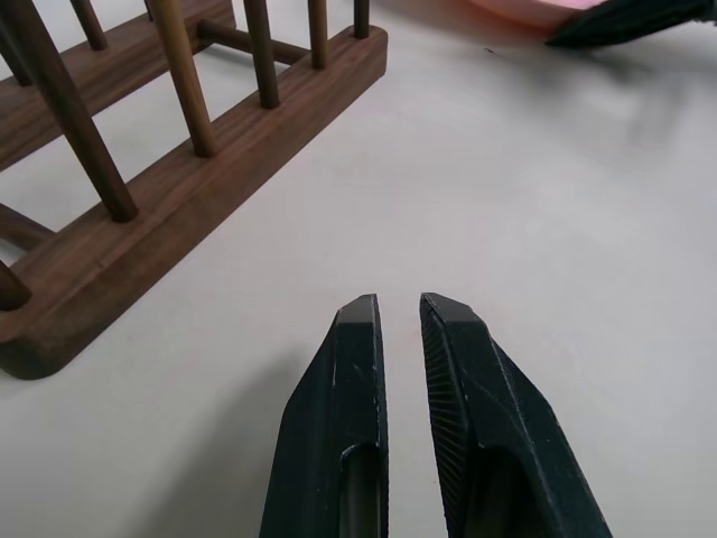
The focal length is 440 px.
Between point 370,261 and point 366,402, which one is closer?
point 366,402

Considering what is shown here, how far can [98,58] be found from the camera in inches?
8.20

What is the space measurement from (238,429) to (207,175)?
86 millimetres

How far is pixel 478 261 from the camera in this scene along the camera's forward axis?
0.16 meters

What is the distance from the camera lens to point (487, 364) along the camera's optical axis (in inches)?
2.79

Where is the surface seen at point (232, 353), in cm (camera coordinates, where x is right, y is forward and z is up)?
(-3.9, 13.5, -2.5)

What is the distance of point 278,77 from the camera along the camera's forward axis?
193 millimetres

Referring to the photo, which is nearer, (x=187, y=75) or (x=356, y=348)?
(x=356, y=348)

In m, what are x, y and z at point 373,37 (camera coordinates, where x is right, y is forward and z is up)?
(0.007, 0.217, 0.115)

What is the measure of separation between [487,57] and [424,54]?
0.119 ft

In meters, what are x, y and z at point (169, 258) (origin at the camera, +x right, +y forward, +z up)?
(-0.065, 0.150, 0.004)

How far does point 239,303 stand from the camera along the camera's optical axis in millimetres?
146

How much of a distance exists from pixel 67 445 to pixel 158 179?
8.7 centimetres

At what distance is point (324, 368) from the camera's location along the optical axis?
0.240 ft

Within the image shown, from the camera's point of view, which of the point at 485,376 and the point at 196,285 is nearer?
the point at 485,376

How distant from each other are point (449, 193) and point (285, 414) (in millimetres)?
134

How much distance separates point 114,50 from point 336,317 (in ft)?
0.68

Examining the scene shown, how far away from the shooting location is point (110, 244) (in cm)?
13.3

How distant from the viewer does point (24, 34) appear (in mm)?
94

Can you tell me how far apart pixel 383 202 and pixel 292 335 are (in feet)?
0.23

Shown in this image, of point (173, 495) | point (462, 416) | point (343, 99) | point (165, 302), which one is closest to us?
point (462, 416)

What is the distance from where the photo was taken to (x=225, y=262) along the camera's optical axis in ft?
0.52

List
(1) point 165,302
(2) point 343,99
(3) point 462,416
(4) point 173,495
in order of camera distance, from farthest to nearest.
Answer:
(2) point 343,99, (1) point 165,302, (4) point 173,495, (3) point 462,416
